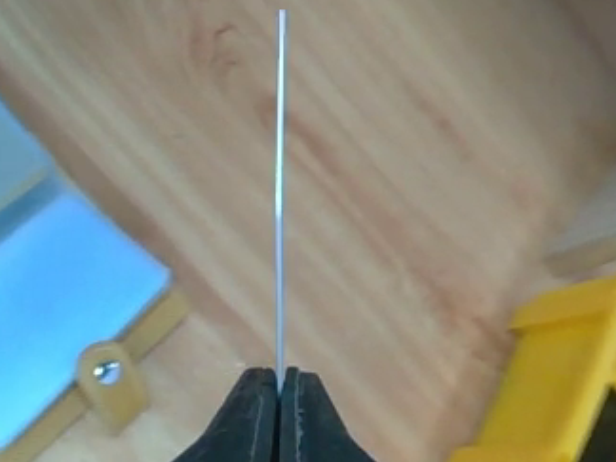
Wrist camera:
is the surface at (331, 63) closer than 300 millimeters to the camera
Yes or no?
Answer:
No.
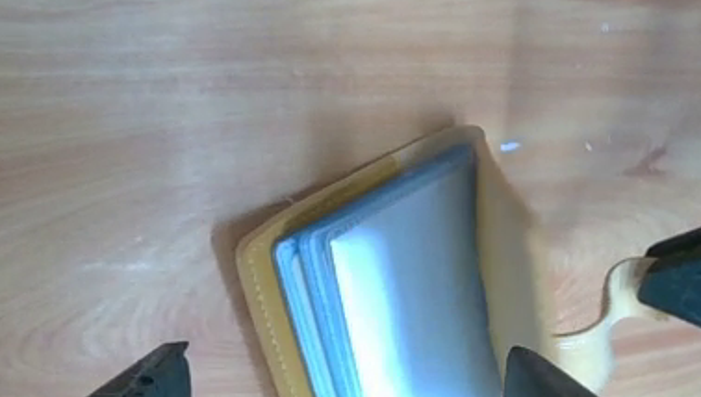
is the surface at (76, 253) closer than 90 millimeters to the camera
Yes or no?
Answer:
No.
